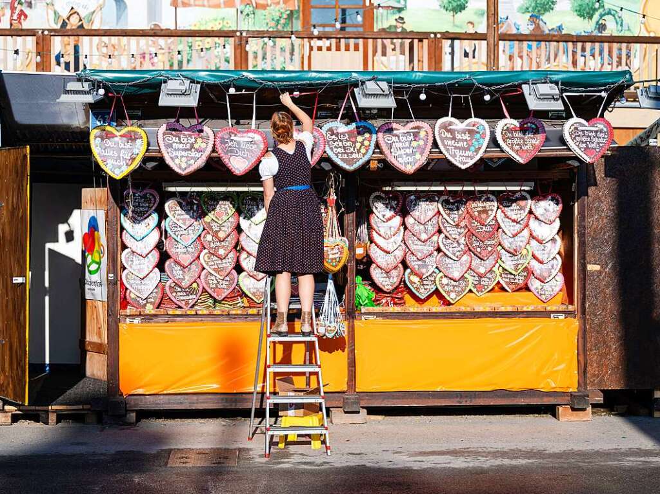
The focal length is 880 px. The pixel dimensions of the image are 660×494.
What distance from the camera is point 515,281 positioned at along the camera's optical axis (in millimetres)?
8844

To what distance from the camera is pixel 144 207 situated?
28.0 feet

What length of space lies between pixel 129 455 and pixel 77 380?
265cm

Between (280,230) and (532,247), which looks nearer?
(280,230)

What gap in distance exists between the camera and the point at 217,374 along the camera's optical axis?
8.31 meters

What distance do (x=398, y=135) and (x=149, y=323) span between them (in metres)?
2.92

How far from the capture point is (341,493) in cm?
594

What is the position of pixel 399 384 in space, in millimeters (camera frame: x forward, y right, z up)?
(8422, 671, -1323)

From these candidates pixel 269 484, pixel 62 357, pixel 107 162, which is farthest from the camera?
pixel 62 357

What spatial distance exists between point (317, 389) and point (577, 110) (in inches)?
147

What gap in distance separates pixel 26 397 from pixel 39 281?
3.10 metres

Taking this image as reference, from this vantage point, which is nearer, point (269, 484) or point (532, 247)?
point (269, 484)

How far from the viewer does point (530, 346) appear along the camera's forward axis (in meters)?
8.53

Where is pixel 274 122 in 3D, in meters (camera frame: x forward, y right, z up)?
(7.00, -0.44, 1.00)

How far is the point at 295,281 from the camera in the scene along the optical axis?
884cm

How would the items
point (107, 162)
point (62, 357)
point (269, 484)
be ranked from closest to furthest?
1. point (269, 484)
2. point (107, 162)
3. point (62, 357)

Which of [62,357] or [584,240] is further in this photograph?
[62,357]

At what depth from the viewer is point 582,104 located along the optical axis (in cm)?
851

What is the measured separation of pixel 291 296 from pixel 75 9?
293 inches

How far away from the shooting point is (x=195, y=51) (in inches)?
472

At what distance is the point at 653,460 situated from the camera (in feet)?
22.6

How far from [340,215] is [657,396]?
3.62m

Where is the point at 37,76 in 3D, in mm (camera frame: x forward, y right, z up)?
(9054, -3024, 1769)
